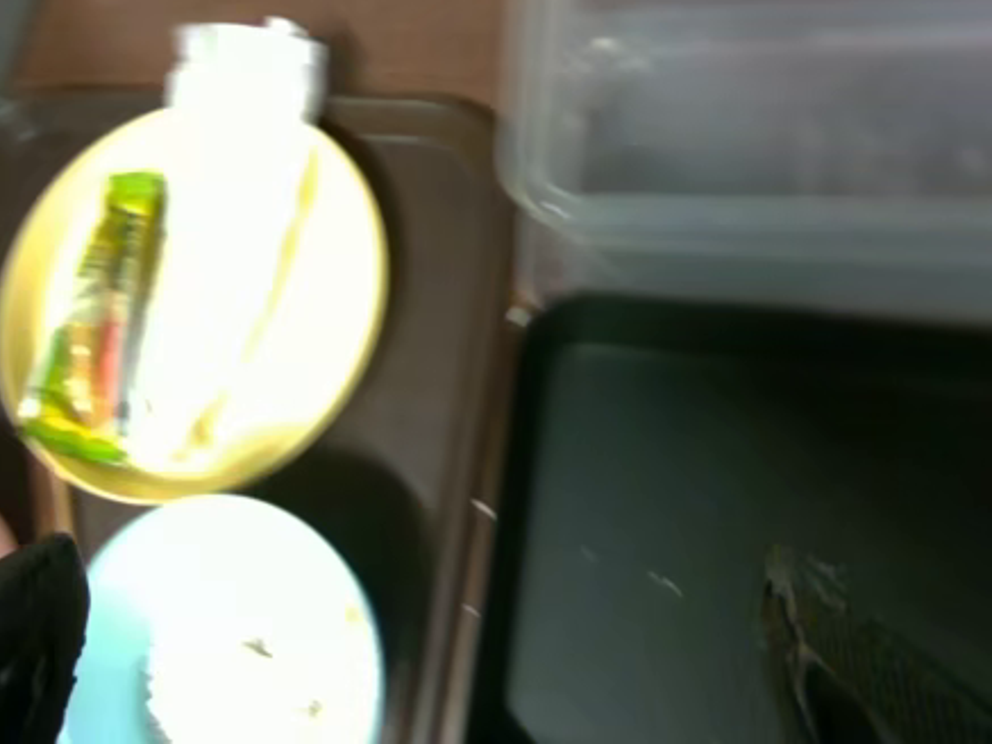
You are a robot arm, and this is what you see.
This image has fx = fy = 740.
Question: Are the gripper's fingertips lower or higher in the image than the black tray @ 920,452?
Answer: lower

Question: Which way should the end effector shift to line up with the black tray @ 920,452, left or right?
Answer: right

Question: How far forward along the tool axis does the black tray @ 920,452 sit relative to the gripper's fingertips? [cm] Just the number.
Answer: 14.4

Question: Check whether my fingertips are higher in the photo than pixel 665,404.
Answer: no

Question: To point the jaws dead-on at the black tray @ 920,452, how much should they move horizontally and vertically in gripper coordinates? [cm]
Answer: 17.7 to the right and 7.3 down

